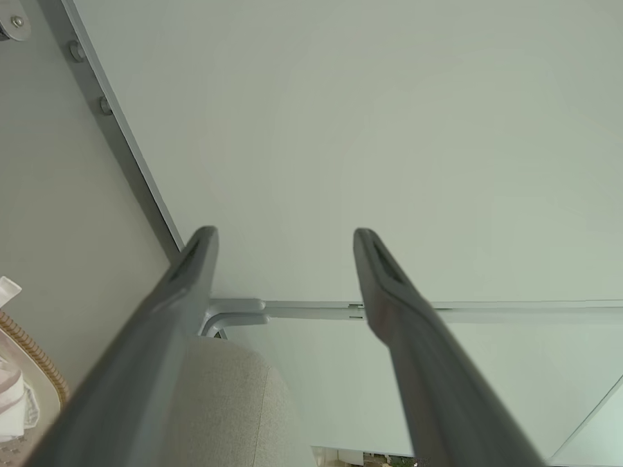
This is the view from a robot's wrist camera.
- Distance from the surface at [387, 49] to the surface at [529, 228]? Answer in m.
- 0.449 metres.
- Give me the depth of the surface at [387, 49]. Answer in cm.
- 49.5 centimetres.
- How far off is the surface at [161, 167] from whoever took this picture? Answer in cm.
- 65.6 centimetres.
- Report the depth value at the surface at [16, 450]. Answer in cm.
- 35.2 centimetres.
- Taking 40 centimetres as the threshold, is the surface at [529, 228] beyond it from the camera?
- Yes.
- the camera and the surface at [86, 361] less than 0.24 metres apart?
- No.
